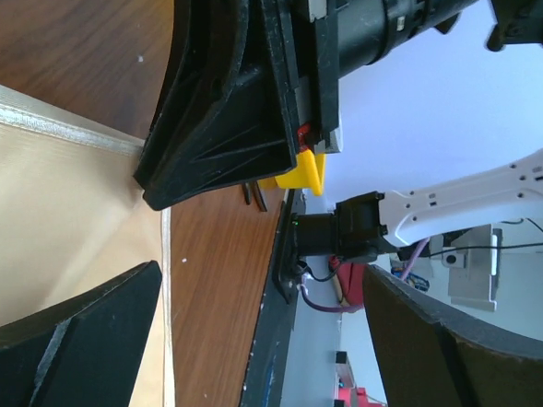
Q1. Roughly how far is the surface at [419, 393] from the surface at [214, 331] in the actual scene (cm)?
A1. 23.9

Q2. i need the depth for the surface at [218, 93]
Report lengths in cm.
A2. 14.6

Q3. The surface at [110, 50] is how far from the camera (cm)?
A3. 21.0

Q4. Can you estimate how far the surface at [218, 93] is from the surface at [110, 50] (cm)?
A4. 10.5

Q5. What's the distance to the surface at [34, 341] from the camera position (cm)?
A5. 7.2

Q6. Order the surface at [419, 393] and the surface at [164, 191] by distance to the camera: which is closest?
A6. surface at [419, 393]

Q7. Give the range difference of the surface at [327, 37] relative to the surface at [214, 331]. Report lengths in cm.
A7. -16.8

